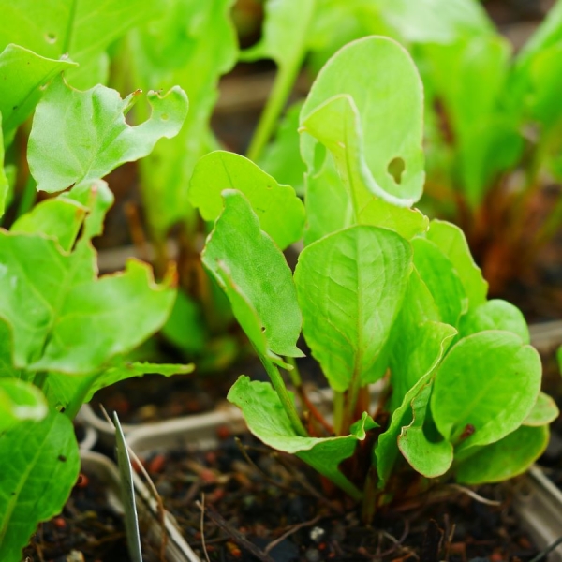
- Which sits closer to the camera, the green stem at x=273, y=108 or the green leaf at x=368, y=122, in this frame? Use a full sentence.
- Comparing how far the green stem at x=273, y=108 and the green leaf at x=368, y=122 are from the camera, the nearer is the green leaf.
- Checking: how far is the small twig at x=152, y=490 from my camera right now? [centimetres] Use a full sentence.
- The range from the camera to the small twig at x=152, y=490 is 32.8 centimeters.
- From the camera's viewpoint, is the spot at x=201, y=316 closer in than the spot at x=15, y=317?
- no
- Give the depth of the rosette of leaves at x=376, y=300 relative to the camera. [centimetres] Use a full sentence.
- Judging by eye, the rosette of leaves at x=376, y=300 is 28.5 centimeters from the camera.
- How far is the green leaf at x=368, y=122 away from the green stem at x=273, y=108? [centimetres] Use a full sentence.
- Measured point to point, the green leaf at x=368, y=122 and the green stem at x=273, y=108 are 14.1 centimeters apart.
